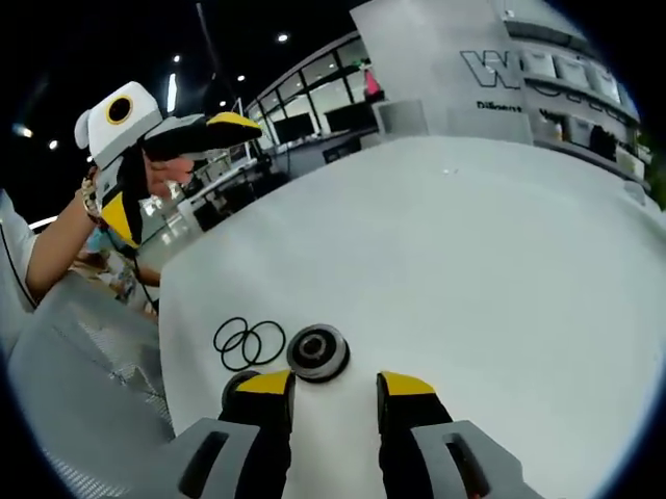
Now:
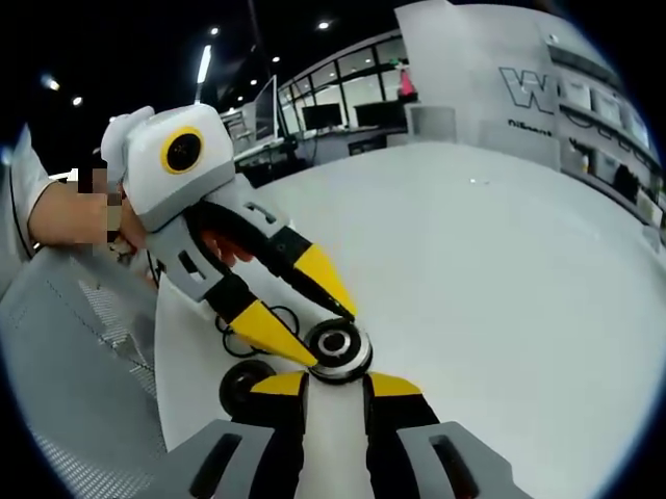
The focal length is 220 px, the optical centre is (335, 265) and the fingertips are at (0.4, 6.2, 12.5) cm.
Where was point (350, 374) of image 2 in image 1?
[331, 373]
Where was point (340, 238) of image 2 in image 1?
[319, 248]
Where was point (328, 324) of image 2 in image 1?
[307, 331]
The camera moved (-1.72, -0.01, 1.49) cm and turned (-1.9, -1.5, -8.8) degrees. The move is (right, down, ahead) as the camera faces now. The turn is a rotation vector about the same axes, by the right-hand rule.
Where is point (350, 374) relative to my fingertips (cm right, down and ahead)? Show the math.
In image 1: (331, 373)
Lens distortion: too large to triangulate
Depth ≈ 11.3 cm
Right of the camera ≈ 0.8 cm
Down from the camera ≈ 6.2 cm
From the fingertips = (right, down, depth) - fingertips = (0.8, 6.2, 11.3) - (0.4, 6.2, 12.5) = (0.4, 0.0, -1.2) cm
Between the fingers? yes
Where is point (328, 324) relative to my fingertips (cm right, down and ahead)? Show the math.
In image 1: (307, 331)
Lens distortion: small
With the camera's turn undone = (307, 331) rotated by (1.9, 1.5, 8.8) degrees = (304, 318)
Shift in x = 304 - 328 = -24 px
Pixels from centre = 304 - 335 = -31 px
Depth = (focal length · move right - pixels from centre · move ahead) / shift = (220 · (-1.72) - (-31) · 1.49) / (-24) = (-378.4 - (-46.19)) / (-24) = -332.21 / (-24) = 13.8 cm
Right of the camera = (x - centre x) · depth / focal length = (328 - 335) · 13.8 / 220 = -0.4 cm
Down from the camera = (y - centre y) · depth / focal length = (324 - 265) · 13.8 / 220 = 3.7 cm
From the fingertips = (right, down, depth) - fingertips = (-0.4, 3.7, 13.8) - (0.4, 6.2, 12.5) = (-0.8, -2.5, 1.3) cm
Between the fingers? no
